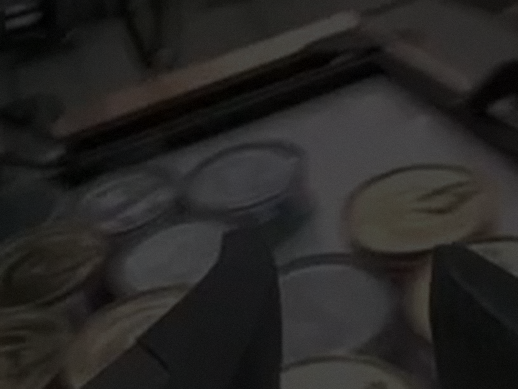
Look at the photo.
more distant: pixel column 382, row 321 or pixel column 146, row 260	pixel column 146, row 260
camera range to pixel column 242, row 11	355.4 centimeters
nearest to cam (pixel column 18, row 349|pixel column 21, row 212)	pixel column 18, row 349
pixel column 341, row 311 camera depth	42.0 centimeters
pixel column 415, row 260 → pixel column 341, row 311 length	4.9 centimeters
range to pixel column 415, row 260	43.4 centimeters
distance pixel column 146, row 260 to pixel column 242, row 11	316.6 centimeters
